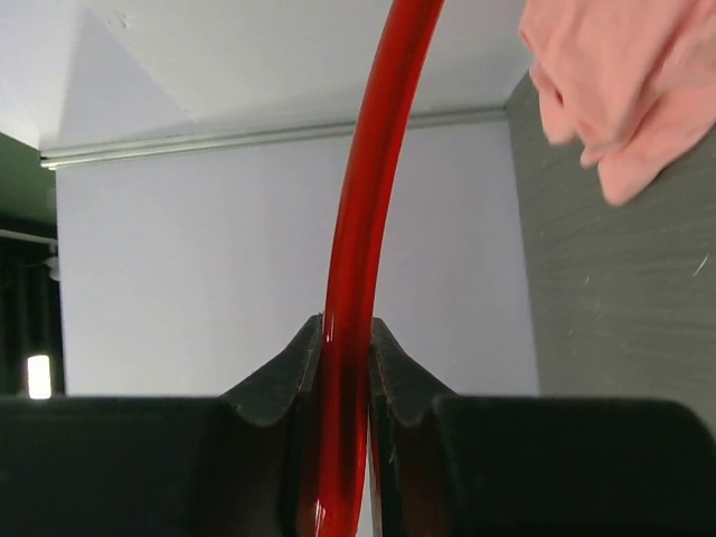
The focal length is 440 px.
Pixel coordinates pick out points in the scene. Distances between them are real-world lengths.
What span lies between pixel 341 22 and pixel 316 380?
23.38 inches

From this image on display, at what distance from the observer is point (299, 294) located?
890 millimetres

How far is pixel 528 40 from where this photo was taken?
43.7cm

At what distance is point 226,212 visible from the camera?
90.5 centimetres

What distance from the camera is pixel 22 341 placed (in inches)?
90.31

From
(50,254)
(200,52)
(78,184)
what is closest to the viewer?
(200,52)

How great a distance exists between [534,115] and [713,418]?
0.498 m

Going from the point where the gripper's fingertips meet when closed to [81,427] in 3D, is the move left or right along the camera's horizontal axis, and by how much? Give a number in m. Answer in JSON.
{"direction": "left", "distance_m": 0.018}

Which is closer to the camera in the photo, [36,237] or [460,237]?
[460,237]

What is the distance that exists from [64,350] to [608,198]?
1.021 meters

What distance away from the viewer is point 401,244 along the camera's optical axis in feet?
2.897

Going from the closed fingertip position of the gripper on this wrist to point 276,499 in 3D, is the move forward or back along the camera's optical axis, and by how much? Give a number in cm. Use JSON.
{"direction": "back", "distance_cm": 8.8}

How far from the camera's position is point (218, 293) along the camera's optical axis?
0.899 m

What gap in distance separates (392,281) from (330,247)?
0.462 ft

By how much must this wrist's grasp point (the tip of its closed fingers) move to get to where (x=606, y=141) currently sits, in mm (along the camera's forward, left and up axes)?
(271, -249, 145)

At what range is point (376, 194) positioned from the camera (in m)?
0.106

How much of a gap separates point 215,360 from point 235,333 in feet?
0.225

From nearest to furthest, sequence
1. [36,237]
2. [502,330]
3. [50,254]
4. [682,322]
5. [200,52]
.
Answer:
[682,322]
[200,52]
[502,330]
[36,237]
[50,254]

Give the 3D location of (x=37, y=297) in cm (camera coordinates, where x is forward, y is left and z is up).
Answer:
(241.8, 174.9, -13.1)

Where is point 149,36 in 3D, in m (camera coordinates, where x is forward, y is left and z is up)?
(0.565, 0.263, 0.308)

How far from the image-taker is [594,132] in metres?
0.418

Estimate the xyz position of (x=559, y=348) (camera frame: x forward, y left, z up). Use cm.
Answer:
(70.1, -33.4, -12.0)

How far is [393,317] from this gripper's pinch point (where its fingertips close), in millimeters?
738

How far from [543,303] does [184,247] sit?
2.303 ft

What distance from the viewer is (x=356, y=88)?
76.3cm

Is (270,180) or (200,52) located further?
(270,180)

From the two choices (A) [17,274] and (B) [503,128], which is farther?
(A) [17,274]
